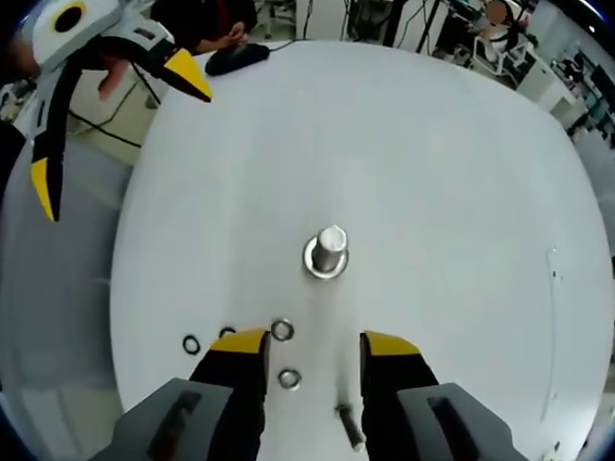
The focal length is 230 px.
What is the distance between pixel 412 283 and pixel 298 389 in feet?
0.44

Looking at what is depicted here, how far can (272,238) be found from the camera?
0.20 meters

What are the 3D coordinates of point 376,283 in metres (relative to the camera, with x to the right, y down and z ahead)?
(0.059, 0.045, 0.187)

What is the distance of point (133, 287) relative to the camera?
0.18 metres

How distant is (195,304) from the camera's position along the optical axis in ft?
0.58

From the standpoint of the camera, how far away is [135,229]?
0.653 ft

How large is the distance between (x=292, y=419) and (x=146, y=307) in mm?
168

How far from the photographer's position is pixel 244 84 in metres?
0.28

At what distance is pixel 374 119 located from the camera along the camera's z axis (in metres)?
0.25

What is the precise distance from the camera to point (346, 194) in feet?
0.70

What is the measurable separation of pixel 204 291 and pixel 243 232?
0.06m

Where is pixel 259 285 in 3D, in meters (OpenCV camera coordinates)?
(-0.040, 0.046, 0.185)

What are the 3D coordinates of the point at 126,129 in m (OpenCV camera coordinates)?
(-1.102, -0.624, 0.981)

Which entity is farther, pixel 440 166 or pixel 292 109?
pixel 292 109

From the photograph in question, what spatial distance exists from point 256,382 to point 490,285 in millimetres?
245

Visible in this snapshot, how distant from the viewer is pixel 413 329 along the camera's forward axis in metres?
0.17

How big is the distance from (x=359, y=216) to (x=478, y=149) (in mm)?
228

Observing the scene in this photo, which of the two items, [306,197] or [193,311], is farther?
[306,197]

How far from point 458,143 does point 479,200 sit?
0.282 ft

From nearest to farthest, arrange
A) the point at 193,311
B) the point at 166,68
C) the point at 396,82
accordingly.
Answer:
the point at 166,68
the point at 193,311
the point at 396,82

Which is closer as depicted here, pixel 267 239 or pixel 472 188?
pixel 267 239

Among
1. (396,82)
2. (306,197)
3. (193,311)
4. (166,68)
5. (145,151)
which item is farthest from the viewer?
(396,82)

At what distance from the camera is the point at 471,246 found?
200 millimetres
